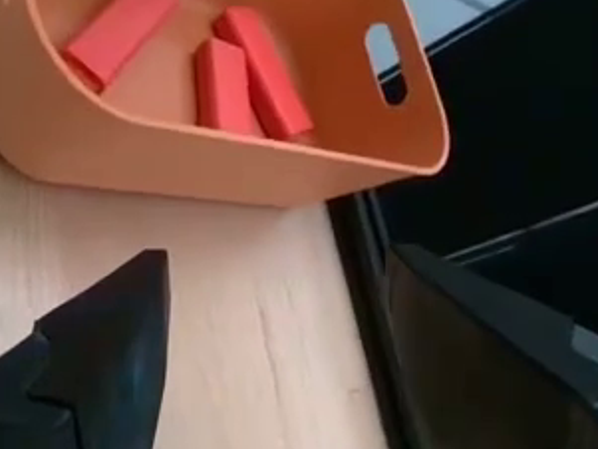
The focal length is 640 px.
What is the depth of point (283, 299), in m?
0.301
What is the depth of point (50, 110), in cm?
19.4
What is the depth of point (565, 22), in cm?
127.0
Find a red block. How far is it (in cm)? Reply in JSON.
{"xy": [106, 44], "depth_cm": 27.7}
